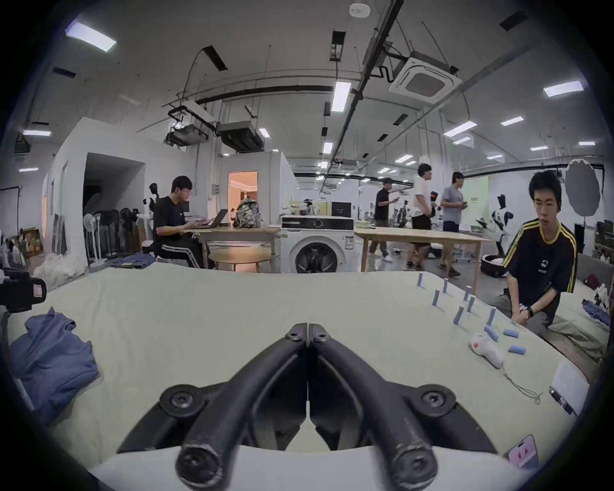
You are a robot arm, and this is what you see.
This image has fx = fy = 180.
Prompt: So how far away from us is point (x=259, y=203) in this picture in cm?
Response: 620 centimeters.

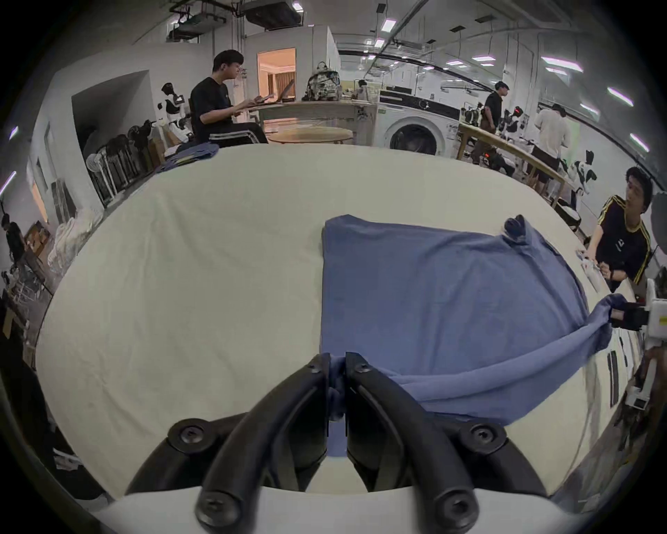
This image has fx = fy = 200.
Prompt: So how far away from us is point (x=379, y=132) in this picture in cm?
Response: 110 centimeters.

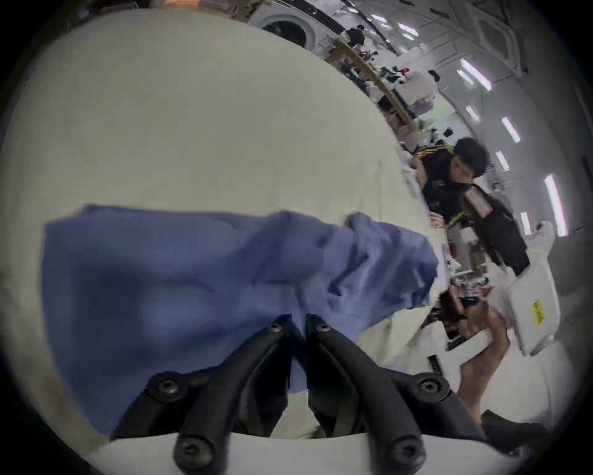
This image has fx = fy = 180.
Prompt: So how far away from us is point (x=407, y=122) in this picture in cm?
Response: 155 centimeters.

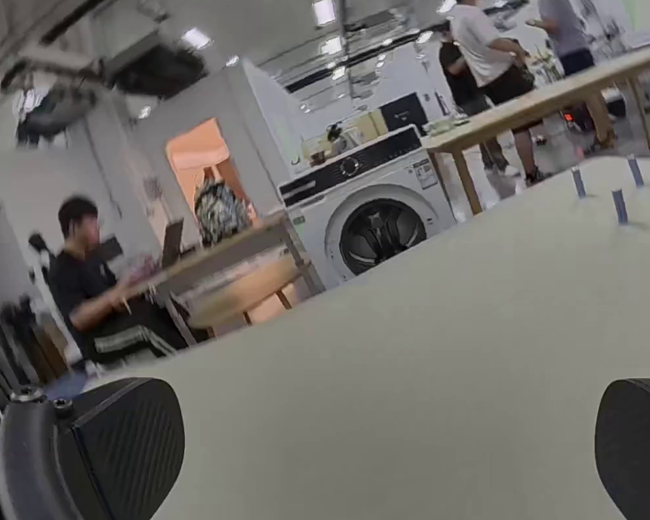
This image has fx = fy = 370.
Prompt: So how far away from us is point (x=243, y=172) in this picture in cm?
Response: 629 centimeters.

